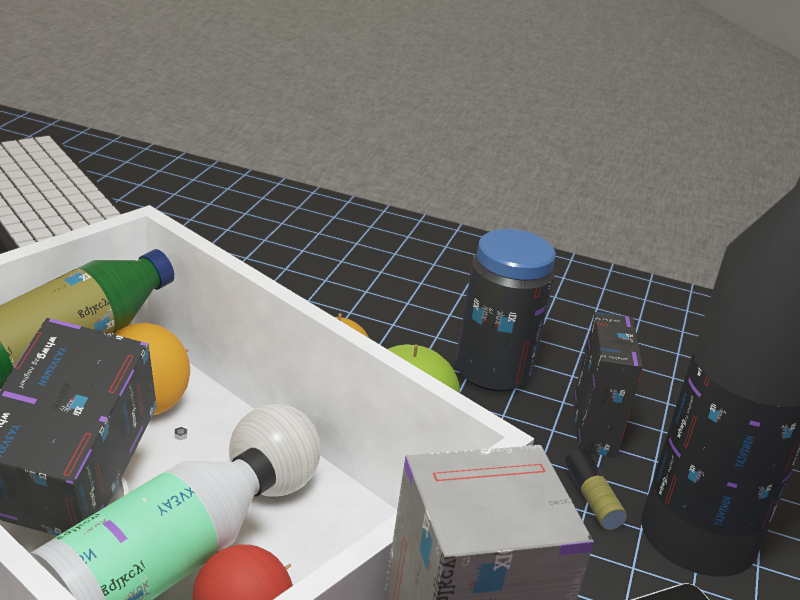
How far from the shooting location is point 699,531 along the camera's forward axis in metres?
0.746

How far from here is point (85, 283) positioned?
0.783 metres

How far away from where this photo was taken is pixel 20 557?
548mm

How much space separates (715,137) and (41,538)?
2937mm

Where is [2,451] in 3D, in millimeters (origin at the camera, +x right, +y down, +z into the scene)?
(-239, 91, 637)

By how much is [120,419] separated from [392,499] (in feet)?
0.693

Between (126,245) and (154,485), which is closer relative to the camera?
(154,485)

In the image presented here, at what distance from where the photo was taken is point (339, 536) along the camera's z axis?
75.0 centimetres

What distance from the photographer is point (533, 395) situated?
3.039 ft

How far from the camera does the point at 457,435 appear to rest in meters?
0.708

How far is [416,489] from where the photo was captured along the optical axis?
1.713ft

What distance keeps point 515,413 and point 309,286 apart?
0.257 meters

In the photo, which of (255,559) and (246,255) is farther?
(246,255)

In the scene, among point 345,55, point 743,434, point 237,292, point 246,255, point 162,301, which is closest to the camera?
point 743,434

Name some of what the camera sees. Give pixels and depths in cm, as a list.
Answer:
- battery (595,489): 80.0 cm

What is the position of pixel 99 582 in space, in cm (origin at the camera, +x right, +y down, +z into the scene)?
(-17.0, 16.0, 59.7)

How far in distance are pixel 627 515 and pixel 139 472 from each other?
36.9cm

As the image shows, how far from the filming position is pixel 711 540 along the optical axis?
29.38 inches
